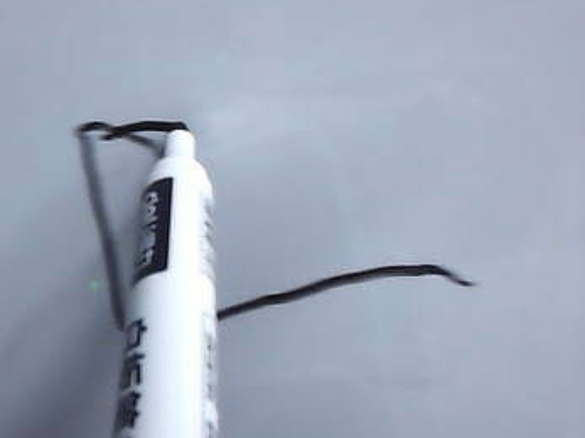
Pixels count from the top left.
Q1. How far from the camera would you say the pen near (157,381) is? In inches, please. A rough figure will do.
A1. 5 inches

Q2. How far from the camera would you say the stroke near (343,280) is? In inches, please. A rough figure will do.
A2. 7 inches

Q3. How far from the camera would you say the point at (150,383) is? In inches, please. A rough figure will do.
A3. 5 inches

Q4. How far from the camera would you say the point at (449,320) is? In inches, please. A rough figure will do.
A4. 7 inches

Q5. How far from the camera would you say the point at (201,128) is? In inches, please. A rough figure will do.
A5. 7 inches

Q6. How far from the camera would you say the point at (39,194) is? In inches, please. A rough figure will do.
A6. 7 inches

